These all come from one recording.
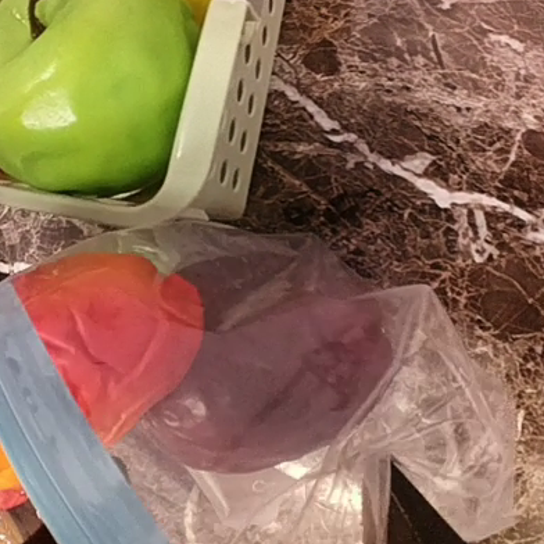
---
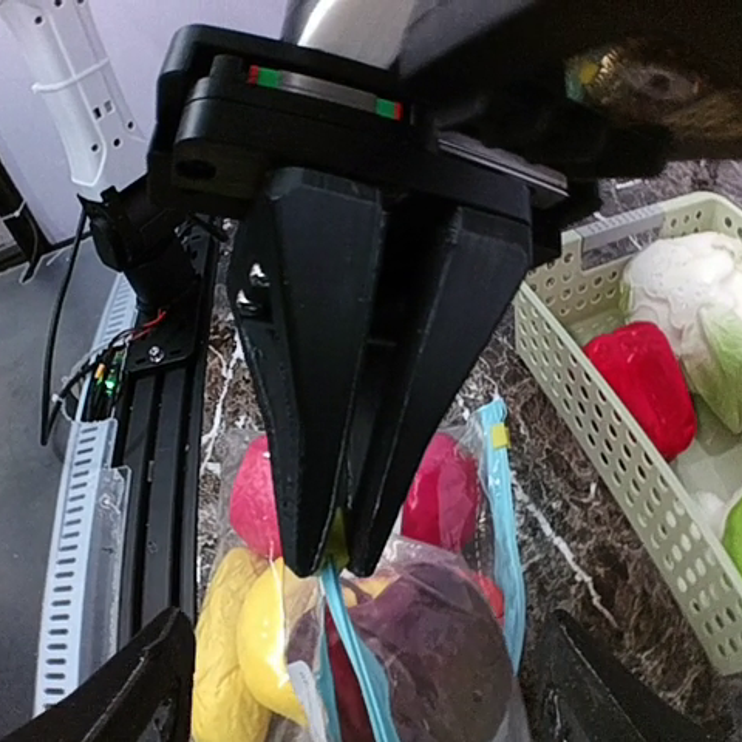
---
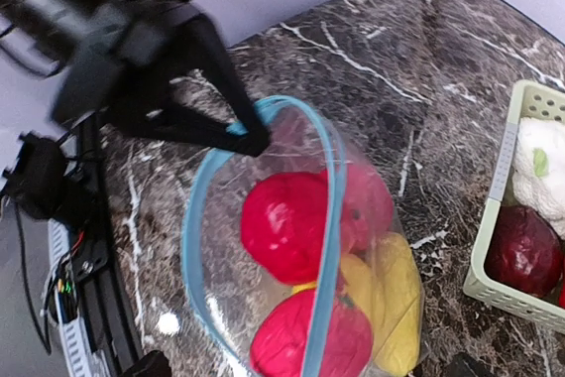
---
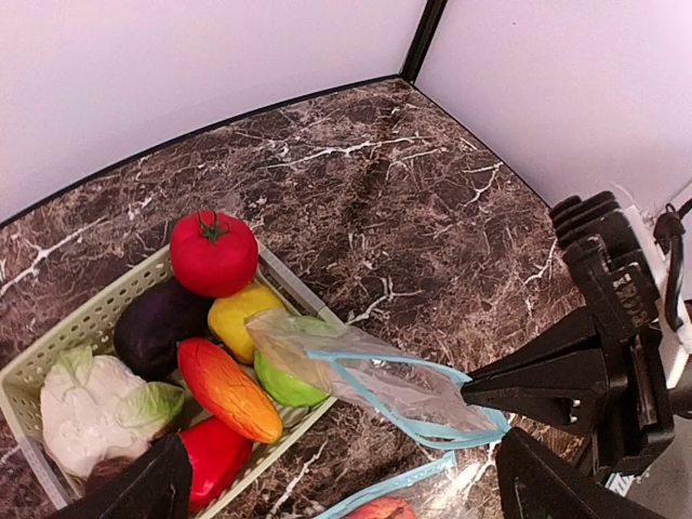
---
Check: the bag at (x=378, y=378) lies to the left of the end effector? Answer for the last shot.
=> No
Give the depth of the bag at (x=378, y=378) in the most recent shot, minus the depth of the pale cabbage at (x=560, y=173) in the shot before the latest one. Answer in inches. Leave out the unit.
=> -1.7
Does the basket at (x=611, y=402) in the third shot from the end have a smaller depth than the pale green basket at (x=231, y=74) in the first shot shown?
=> No
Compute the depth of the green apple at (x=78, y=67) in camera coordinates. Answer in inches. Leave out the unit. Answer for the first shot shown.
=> 4.0
